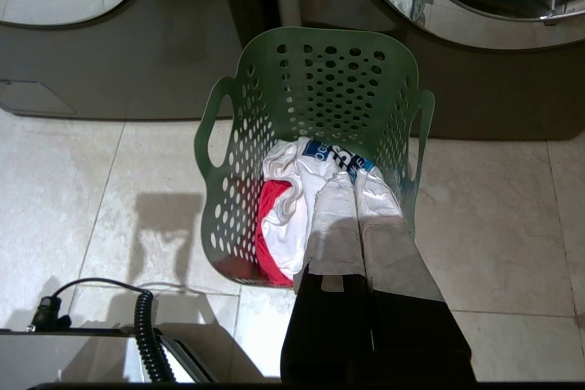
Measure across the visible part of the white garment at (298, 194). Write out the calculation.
Physical size ~ 22.4 cm
Edges: (264, 235), (338, 147)
Size in pixels = sqrt((338 - 264)**2 + (235 - 147)**2) = 115 px
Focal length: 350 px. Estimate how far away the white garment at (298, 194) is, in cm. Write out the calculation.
Depth = focal length * physical size / size in pixels = 350 * 22.4 / 115 = 68.2 cm
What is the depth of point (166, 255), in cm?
73.7
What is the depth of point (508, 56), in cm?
56.1
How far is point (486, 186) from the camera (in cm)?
79.1
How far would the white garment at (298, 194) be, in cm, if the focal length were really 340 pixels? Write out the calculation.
Depth = focal length * physical size / size in pixels = 340 * 22.4 / 115 = 66.2 cm
